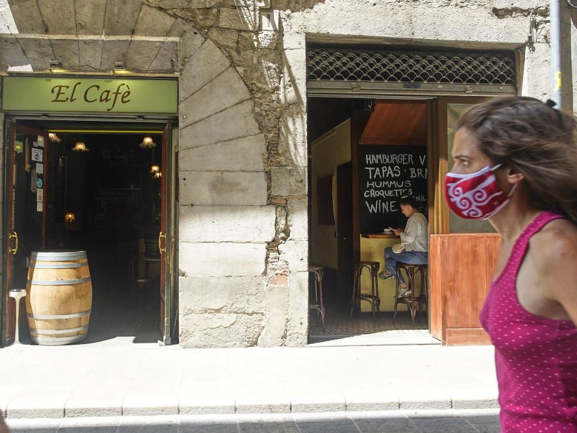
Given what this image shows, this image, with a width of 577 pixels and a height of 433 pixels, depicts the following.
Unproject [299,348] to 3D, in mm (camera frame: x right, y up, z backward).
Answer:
(128, -1539, -6570)

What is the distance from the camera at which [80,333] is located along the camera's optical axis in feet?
21.9

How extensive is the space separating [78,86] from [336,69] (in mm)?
3133

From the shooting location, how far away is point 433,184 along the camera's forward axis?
729 cm

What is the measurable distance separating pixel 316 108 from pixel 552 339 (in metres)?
10.2

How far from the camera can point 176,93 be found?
672 cm

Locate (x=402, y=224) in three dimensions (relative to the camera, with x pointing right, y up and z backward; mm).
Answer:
(1846, -137, -9131)

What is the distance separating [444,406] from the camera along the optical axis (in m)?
4.76

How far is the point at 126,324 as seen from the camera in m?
7.89

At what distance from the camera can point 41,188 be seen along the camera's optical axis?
7.35 metres

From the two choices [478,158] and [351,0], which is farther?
[351,0]

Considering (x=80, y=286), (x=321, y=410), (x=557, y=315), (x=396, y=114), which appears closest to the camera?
(x=557, y=315)

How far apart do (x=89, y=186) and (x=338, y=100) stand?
7.04 m

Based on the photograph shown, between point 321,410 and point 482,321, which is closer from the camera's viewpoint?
point 482,321

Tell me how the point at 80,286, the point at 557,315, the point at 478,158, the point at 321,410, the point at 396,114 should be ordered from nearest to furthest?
the point at 557,315 < the point at 478,158 < the point at 321,410 < the point at 80,286 < the point at 396,114

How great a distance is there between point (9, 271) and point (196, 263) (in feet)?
7.22

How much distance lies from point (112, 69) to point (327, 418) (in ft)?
15.0

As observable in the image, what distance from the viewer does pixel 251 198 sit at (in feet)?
21.7

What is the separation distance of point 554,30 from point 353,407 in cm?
518

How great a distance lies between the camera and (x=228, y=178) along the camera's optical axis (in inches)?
260

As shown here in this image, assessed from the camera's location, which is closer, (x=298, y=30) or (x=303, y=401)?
(x=303, y=401)

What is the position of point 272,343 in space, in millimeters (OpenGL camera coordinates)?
(-183, -1480, -6572)

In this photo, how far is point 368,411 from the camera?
4.67 meters
